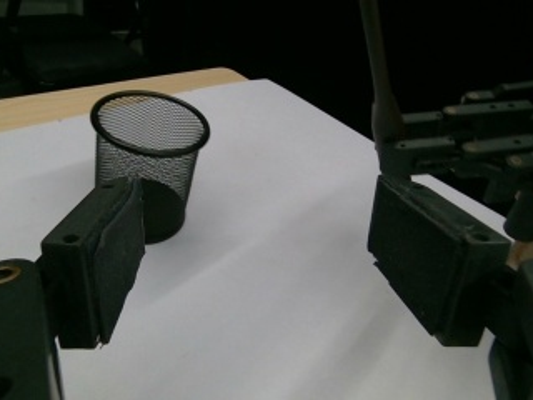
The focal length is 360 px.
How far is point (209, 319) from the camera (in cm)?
27.3
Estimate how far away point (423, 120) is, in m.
0.230
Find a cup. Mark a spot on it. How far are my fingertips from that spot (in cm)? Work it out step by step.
Where the fingertips would meet: at (267, 206), depth ≈ 11.2 cm
Cup: at (152, 129), depth ≈ 31.5 cm
Forward = object depth − fingertip depth = 31.5 − 11.2 = 20.3 cm
Right of the fingertips ≈ -8.2 cm
Down from the fingertips ≈ -6.4 cm
Straight-line distance = √(forward² + right² + down²) = √(20.3² + (-8.2)² + (-6.4)²) = 22.8 cm
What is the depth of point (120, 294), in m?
0.087
